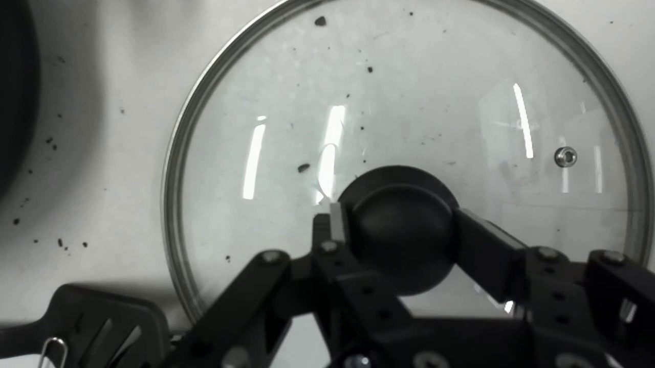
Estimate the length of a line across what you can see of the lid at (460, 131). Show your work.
True size ≈ 25.5 cm
Opposite edges: (166, 170), (631, 109)
Apparent size = √((631 − 166)² + (170 − 109)²) = 469 px
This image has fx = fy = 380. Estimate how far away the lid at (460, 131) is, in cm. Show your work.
Depth = focal length × true size ÷ apparent size = 380 × 25.5 ÷ 469 = 20.7 cm
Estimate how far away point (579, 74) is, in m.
0.204
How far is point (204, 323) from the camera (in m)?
0.090
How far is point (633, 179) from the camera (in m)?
0.204
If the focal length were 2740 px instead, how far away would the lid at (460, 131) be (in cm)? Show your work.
Depth = focal length × true size ÷ apparent size = 2740 × 25.5 ÷ 469 = 149.0 cm
